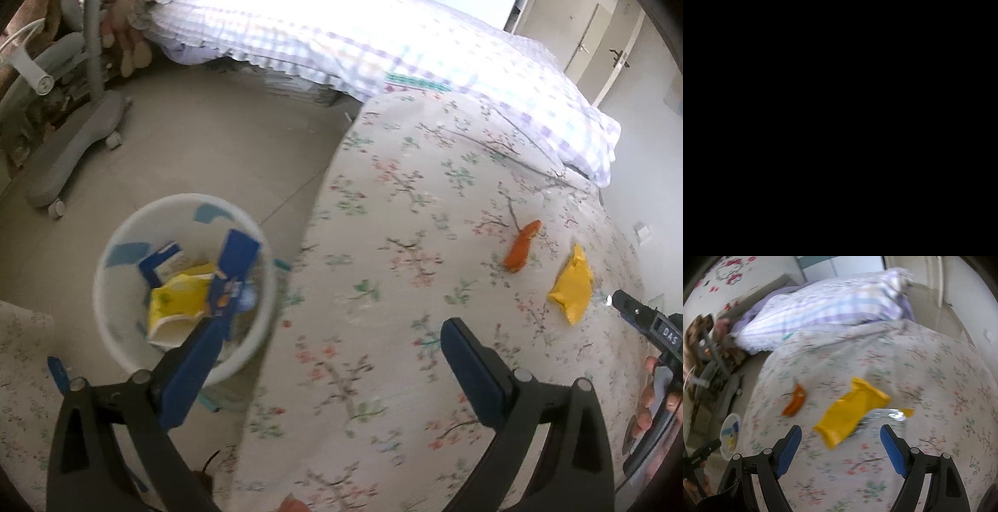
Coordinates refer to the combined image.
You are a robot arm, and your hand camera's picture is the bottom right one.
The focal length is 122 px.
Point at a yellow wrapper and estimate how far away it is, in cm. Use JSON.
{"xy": [850, 411], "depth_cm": 18.4}
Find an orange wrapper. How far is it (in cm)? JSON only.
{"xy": [795, 402], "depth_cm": 22.7}
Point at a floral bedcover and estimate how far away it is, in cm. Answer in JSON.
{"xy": [939, 394], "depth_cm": 17.6}
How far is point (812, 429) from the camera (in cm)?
20.6
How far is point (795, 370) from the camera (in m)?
0.30
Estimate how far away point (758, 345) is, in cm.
64.6
